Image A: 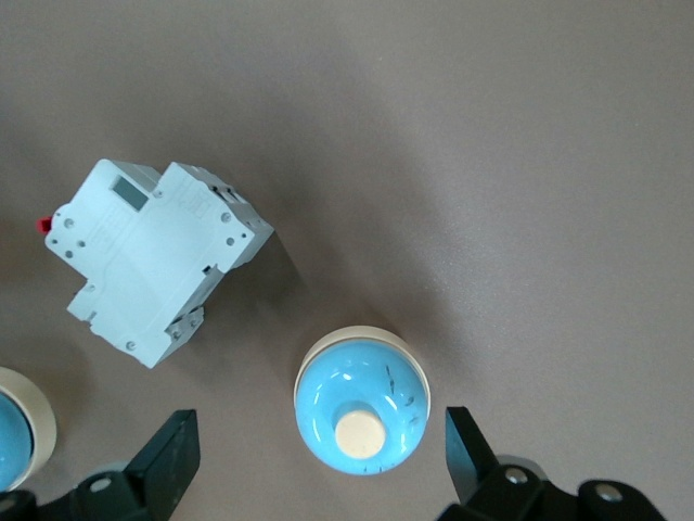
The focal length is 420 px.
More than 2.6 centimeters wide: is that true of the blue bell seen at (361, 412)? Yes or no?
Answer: Yes
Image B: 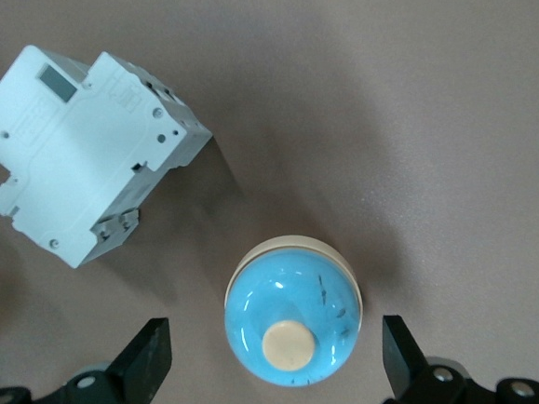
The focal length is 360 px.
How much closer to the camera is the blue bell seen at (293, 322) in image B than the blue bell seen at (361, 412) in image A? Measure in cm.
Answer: 2.9
